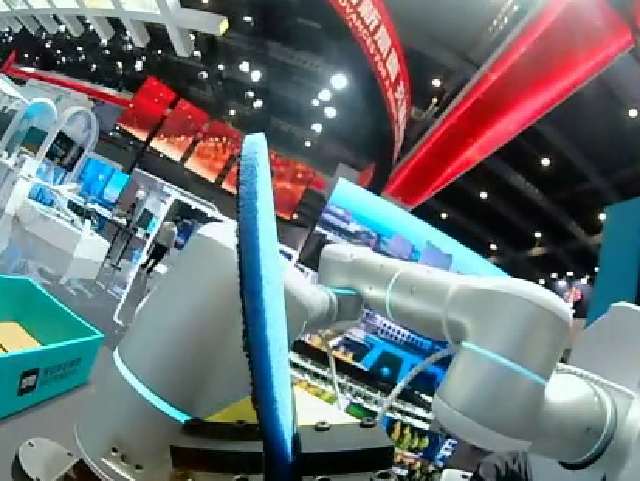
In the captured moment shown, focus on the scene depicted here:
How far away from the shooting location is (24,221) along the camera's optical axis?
132.02 inches

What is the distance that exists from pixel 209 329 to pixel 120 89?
8.141 metres

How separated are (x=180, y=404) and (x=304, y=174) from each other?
6701 millimetres

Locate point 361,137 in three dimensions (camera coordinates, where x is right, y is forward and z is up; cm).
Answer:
(78.1, 582.7, 190.3)

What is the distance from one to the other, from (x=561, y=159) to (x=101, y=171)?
806.9 centimetres

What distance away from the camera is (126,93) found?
233.18 inches

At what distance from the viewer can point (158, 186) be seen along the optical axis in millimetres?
6035

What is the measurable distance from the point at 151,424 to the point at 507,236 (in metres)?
7.593

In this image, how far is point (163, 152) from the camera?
19.721 ft

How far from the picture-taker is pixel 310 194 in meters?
6.622

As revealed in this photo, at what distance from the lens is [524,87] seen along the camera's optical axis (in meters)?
2.664

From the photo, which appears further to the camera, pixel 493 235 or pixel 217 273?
pixel 493 235

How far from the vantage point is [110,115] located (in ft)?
18.607

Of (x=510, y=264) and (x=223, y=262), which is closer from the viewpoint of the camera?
(x=223, y=262)

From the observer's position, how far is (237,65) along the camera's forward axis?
17.479 feet

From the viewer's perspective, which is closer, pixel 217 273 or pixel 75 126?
pixel 217 273

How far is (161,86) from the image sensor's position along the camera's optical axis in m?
6.029

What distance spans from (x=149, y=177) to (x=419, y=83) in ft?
17.284

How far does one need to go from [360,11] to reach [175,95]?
188.28 inches

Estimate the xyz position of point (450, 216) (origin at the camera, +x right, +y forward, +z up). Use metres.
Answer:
(2.859, 6.823, 0.565)

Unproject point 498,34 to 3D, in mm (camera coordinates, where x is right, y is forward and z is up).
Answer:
(2233, 3037, 2587)

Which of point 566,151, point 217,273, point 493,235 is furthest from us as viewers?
point 493,235

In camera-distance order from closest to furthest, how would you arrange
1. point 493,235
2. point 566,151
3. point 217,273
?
point 217,273 < point 566,151 < point 493,235
